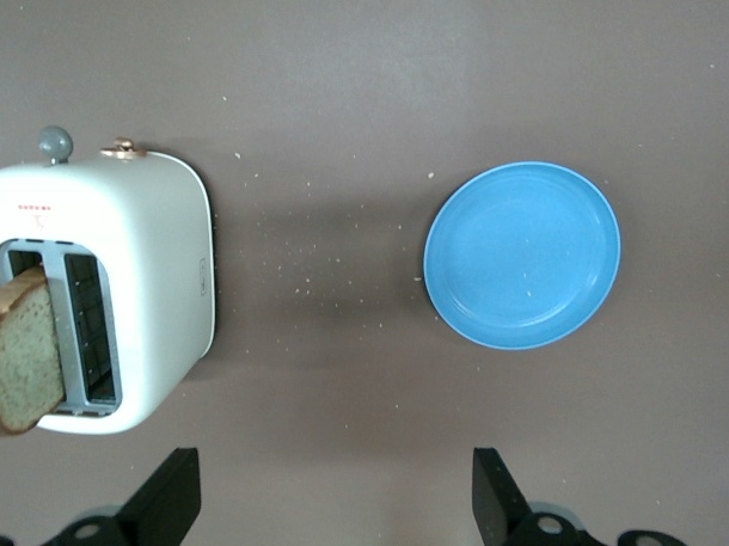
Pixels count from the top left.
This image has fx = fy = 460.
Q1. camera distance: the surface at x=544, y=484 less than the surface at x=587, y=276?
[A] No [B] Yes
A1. [A]

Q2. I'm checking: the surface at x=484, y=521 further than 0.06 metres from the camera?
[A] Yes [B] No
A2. [A]

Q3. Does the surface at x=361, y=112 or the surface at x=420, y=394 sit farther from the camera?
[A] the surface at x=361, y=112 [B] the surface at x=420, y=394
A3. [B]

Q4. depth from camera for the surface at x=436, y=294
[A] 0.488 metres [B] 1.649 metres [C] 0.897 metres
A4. [A]

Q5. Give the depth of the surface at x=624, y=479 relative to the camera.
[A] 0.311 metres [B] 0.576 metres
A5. [B]

